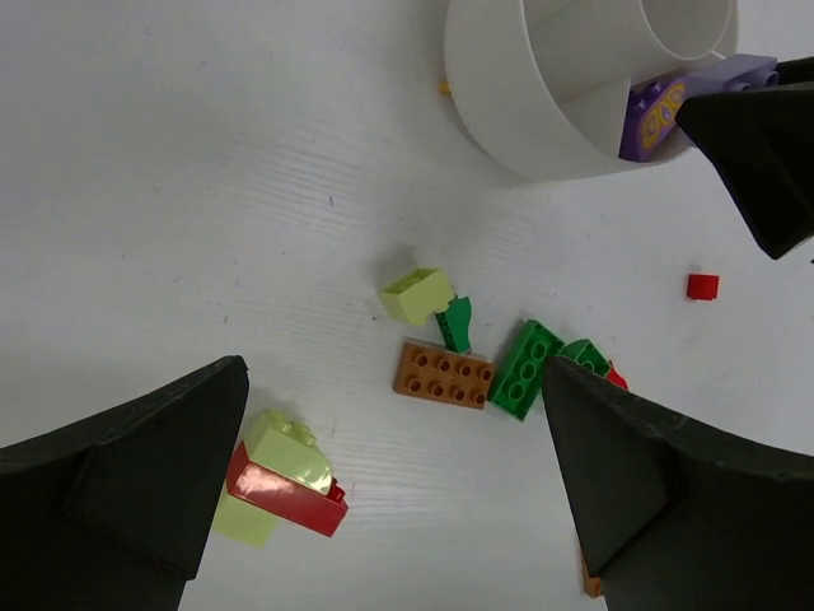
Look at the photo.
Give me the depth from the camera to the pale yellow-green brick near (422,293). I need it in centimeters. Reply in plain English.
The pale yellow-green brick near (422,293) sits 28.1 centimeters from the camera.

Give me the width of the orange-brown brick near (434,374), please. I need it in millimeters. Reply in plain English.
The width across the orange-brown brick near (434,374) works out to 31 millimeters.

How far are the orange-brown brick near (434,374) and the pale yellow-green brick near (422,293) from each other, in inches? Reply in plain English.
The orange-brown brick near (434,374) and the pale yellow-green brick near (422,293) are 2.3 inches apart.

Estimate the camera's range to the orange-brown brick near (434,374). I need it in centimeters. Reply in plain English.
The orange-brown brick near (434,374) has a depth from the camera of 31.2 centimeters.

